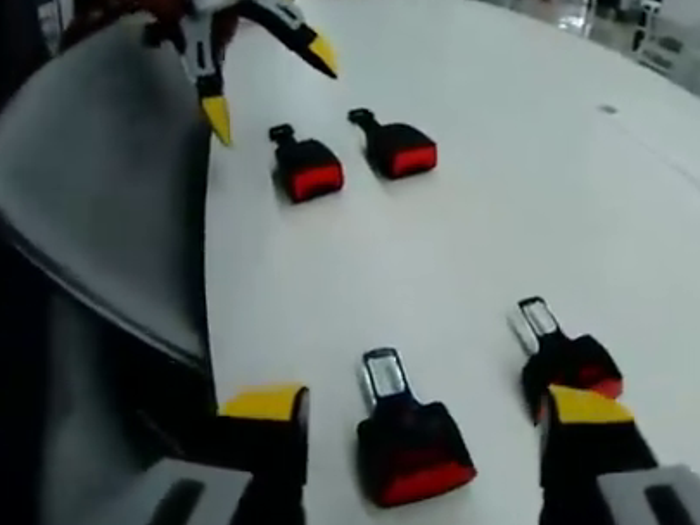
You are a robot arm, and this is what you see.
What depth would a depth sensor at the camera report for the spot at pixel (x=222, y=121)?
Around 12 inches
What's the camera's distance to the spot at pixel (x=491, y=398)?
Around 8 inches
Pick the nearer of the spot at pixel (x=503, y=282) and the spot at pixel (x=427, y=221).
The spot at pixel (x=503, y=282)
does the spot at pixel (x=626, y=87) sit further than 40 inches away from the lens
No
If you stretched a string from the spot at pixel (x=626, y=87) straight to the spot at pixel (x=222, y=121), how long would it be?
Around 32 inches
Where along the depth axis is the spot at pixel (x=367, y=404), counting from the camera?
Around 8 inches
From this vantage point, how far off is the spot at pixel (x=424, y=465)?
Around 6 inches
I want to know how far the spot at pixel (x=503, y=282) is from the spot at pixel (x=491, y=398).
Around 4 inches
